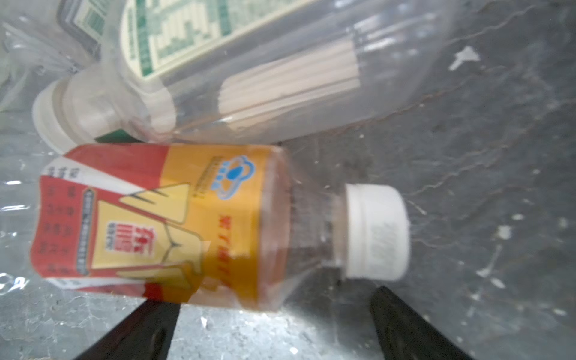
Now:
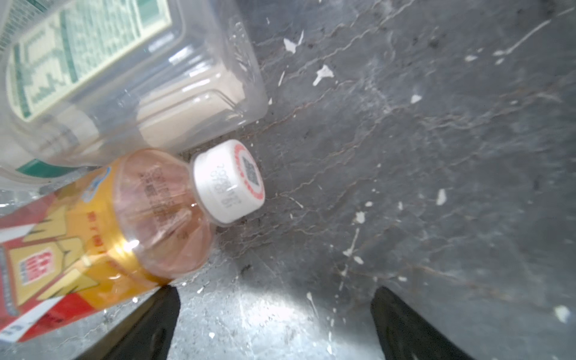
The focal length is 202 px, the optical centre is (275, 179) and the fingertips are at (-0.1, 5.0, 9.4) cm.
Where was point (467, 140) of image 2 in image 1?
out of view
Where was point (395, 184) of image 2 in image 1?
[558, 195]
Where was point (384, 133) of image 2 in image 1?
[546, 133]
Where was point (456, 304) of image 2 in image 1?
out of view
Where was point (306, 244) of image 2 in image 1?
[426, 258]
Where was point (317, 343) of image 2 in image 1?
out of view
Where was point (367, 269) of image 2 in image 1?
[510, 296]
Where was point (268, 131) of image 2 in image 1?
[385, 121]
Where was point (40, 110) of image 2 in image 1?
[168, 68]
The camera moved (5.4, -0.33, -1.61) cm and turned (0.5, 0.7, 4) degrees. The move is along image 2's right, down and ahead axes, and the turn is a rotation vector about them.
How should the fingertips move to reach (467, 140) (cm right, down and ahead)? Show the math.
Same point in image 1: out of view, so can't triangulate
Depth ≈ 9.2 cm
Right of the camera = (x - centre x) * depth / focal length = (467 - 275) * 9.2 / 202 = 8.7 cm
Down from the camera = (y - centre y) * depth / focal length = (140 - 179) * 9.2 / 202 = -1.8 cm
From the fingertips = (right, down, depth) - fingertips = (8.7, -1.8, 9.2) - (-0.1, 5.0, 9.4) = (8.8, -6.8, -0.2) cm
Between the fingers? no
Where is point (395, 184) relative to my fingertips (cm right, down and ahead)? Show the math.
Same point in image 1: (558, 195)
Lens distortion: small
Corrected for the turn = (558, 195) rotated by (-0.5, -0.7, -4) degrees = (551, 177)
Shift in x = 551 - 395 = 156 px
Pixels from centre = 551 - 275 = 276 px
Depth = (focal length * move right - pixels from centre * move ahead) / shift = (202 * 5.4 - 276 * (-1.61)) / 156 = (1090.8 - (-444.36)) / 156 = 1535.16 / 156 = 9.8 cm
Right of the camera = (x - centre x) * depth / focal length = (395 - 275) * 9.8 / 202 = 5.8 cm
Down from the camera = (y - centre y) * depth / focal length = (184 - 179) * 9.8 / 202 = 0.2 cm
From the fingertips = (right, down, depth) - fingertips = (5.8, 0.2, 9.8) - (-0.1, 5.0, 9.4) = (5.9, -4.8, 0.4) cm
Between the fingers? no
